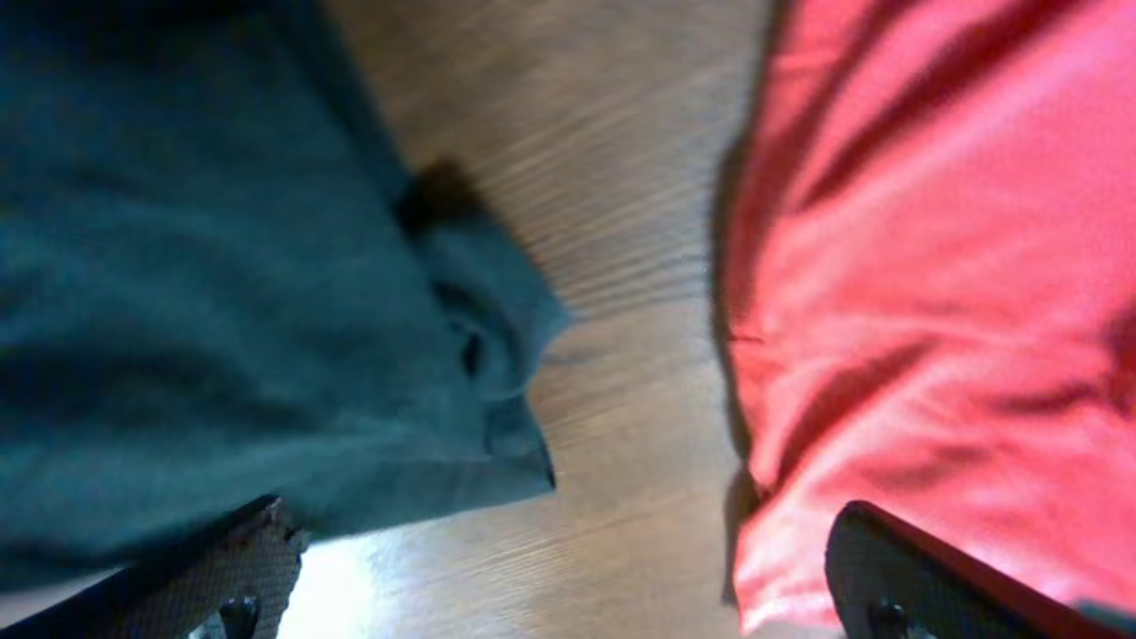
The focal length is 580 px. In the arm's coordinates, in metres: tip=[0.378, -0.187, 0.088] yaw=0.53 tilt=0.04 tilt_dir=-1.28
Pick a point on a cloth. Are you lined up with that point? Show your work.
Cloth: at (267, 343)
Going straight down, the gripper lands at: (567, 289)
Gap right in the image ≈ -0.093 m
Gap up in the image ≈ -0.015 m
Image right, in the arm's axes = (cos(yaw), sin(yaw)) = (cos(0.53), sin(0.53)) = (0.863, 0.506)
Image up, in the arm's axes = (-sin(yaw), cos(yaw)) = (-0.506, 0.863)
Move = gap right * image right + gap up * image up = -0.093 * (0.863, 0.506) + (-0.015) * (-0.506, 0.863) = (-0.073, -0.060) m
Goal = tip + move = (0.378, -0.187) + (-0.073, -0.060) = (0.305, -0.247) m
Distance to move = sqrt((-0.073)^2 + (-0.060)^2) = 0.094 m
Lined up (within 0.02 m)? 0.094 >= 0.02, so no
